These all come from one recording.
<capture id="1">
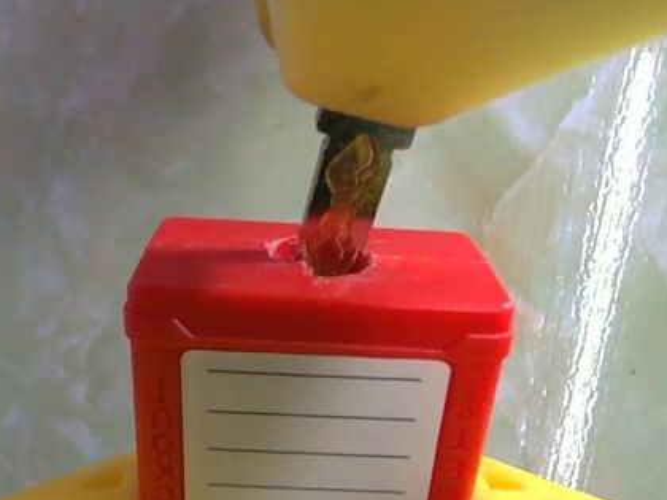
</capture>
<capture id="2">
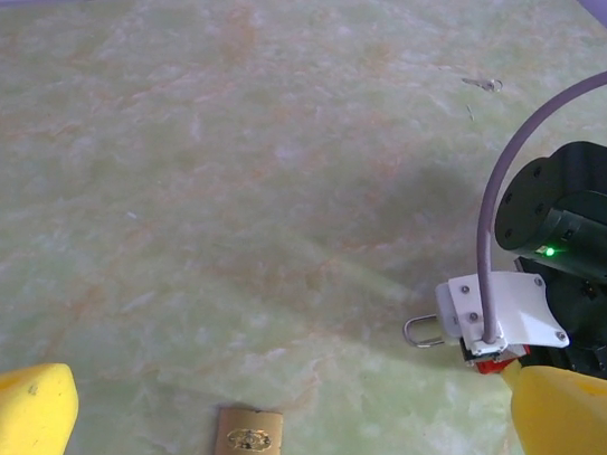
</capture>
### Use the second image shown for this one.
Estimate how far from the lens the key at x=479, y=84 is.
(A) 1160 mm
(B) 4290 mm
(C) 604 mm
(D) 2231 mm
(C)

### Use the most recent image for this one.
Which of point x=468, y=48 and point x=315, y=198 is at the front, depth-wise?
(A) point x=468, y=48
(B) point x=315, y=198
(B)

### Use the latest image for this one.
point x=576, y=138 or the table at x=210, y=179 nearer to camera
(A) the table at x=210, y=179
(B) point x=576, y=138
(A)

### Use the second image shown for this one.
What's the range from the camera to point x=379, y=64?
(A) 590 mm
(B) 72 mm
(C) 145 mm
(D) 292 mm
(A)

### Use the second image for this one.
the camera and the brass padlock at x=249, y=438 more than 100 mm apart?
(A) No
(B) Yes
(B)

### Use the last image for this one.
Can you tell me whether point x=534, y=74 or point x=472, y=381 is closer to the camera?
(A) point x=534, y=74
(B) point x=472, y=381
(B)

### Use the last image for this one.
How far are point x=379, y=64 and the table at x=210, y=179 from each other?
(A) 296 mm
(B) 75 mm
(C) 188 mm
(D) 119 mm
(A)

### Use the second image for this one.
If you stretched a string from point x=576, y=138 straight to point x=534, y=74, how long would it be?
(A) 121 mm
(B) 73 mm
(A)

